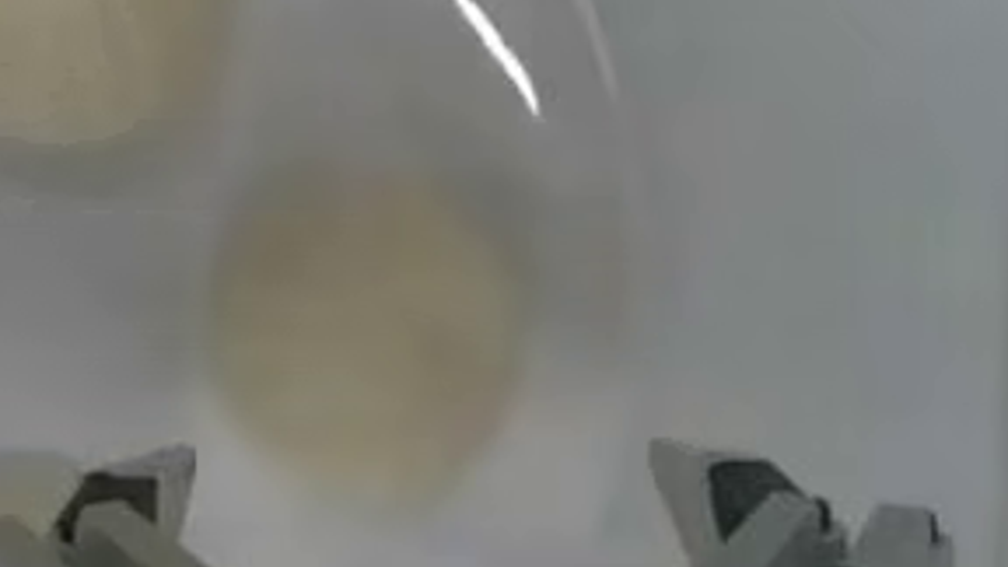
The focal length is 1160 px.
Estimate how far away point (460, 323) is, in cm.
31.2
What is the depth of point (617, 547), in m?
0.335
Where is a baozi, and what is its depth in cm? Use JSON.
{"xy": [365, 320], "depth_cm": 30.1}
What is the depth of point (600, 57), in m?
0.321
